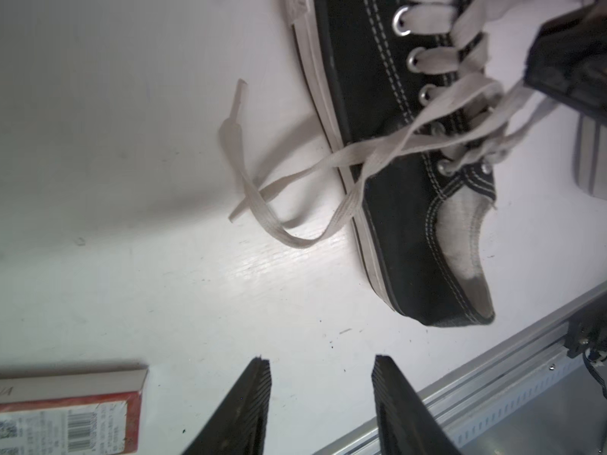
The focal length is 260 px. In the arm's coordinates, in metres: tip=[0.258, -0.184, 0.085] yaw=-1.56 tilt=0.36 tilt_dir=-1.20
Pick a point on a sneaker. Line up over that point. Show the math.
Sneaker: at (392, 60)
Spot straight below the gripper: (283, 267)
Gap right in the picture ≈ 0.050 m
Gap up in the picture ≈ 0.105 m
Picture right, in the arm's axes = (cos(yaw), sin(yaw)) = (cos(-1.56), sin(-1.56)) = (0.011, -1.000)
Picture up, in the arm's axes = (-sin(yaw), cos(yaw)) = (1.000, 0.011)
Move = gap right · picture right + gap up · picture up = 0.050 · (0.011, -1.000) + 0.105 · (1.000, 0.011) = (0.106, -0.049) m
New position = tip + move = (0.258, -0.184) + (0.106, -0.049) = (0.364, -0.233) m
Length of the move = √(0.106² + (-0.049)²) = 0.117 m
Lined up before moving (within 0.02 m)? 0.117 ≥ 0.02, so no
